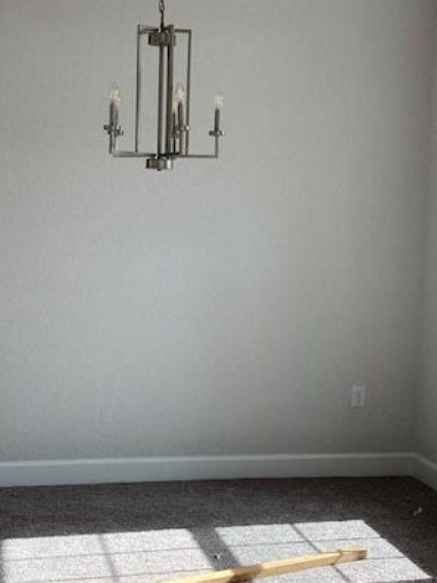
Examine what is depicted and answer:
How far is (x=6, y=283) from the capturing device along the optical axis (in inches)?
200

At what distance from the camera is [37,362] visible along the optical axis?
5.14 metres

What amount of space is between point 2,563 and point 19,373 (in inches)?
49.6

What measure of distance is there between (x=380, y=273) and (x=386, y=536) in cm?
151

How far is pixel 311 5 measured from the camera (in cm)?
534

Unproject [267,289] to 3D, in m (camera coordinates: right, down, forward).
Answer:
(0.25, -0.01, 5.39)

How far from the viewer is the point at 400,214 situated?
18.1ft

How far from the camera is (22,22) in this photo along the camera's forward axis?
5.03m

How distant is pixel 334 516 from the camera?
4.81m

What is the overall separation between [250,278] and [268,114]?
83 centimetres

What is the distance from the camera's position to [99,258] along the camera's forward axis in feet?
17.0

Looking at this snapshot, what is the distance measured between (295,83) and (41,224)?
1454 mm

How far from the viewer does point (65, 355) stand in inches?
203

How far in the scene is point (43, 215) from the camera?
5094mm

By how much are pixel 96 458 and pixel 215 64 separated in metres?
2.05

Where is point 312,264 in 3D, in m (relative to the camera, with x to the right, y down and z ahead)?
(0.48, -0.14, 5.43)

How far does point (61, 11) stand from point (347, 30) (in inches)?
56.7

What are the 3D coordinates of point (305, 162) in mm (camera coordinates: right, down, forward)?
(438, -650, 5391)
